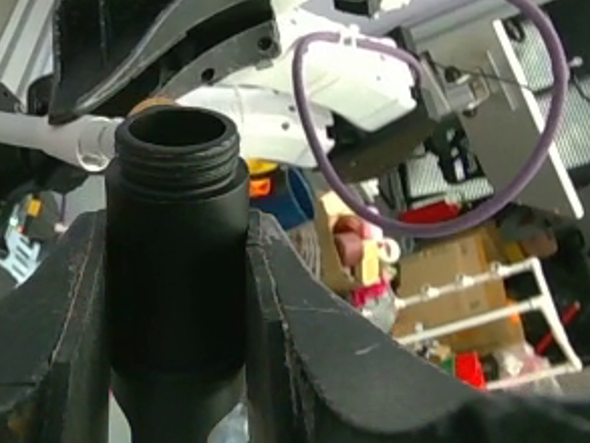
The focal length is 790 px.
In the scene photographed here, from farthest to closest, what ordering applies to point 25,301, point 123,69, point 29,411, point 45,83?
point 45,83 > point 123,69 > point 25,301 > point 29,411

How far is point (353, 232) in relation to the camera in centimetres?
353.2

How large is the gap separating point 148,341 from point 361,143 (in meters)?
0.547

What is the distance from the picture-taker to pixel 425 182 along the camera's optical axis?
479.9cm

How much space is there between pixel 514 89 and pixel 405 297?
293.4 centimetres

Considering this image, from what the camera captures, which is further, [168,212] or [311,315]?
[168,212]

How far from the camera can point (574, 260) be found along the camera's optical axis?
5.557 m

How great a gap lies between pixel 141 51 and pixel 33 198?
17.47 inches

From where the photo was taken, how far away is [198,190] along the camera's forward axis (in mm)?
119

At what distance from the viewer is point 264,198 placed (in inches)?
43.94

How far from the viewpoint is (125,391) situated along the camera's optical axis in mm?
135

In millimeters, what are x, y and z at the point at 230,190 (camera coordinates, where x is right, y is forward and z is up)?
(-10, 122, 5)

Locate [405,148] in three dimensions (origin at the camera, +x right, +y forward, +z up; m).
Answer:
(0.090, 0.671, 0.062)

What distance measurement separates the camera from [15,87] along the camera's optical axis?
2.500ft

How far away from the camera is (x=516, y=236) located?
520.6 centimetres

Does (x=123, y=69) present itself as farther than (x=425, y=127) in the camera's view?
No

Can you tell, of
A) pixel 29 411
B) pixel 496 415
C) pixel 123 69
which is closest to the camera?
pixel 496 415

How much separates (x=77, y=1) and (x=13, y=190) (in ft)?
1.118

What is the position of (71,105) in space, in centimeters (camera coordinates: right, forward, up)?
(-9.3, 31.7, 4.8)

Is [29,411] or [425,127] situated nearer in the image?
[29,411]

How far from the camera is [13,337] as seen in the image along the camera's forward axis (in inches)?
3.42
